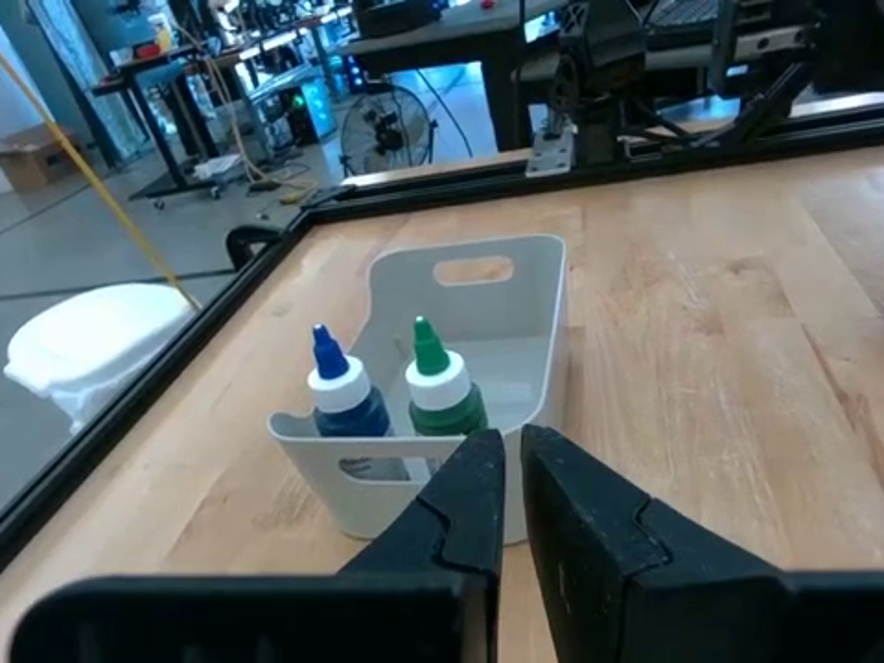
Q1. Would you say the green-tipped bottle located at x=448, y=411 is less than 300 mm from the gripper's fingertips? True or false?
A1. True.

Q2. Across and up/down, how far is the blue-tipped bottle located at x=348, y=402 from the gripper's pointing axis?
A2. 58 mm to the left; 68 mm down.

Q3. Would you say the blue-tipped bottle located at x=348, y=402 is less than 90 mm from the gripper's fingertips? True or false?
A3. False.

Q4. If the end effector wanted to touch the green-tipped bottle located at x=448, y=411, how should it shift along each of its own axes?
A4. 12 mm to the left; 65 mm down; 142 mm forward.

